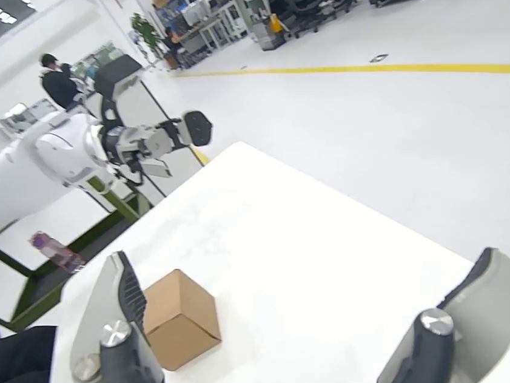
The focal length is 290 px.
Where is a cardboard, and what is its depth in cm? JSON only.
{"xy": [181, 316], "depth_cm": 32.8}
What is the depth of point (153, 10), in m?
3.795
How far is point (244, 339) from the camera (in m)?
0.360
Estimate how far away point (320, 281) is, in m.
0.362
